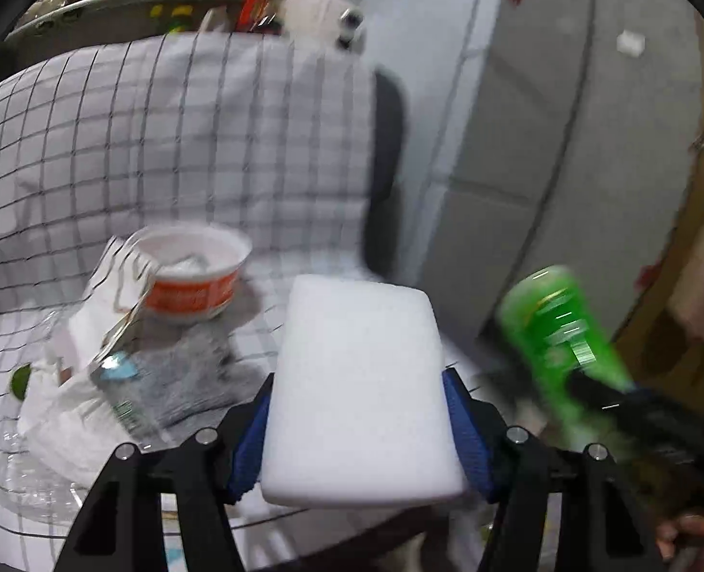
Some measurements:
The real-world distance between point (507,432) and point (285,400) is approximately 7.0cm.
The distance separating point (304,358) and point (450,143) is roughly 50.7cm.
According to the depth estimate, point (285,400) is 9.1cm from the camera.
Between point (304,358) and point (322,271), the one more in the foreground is point (304,358).
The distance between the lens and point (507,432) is 6.8cm.
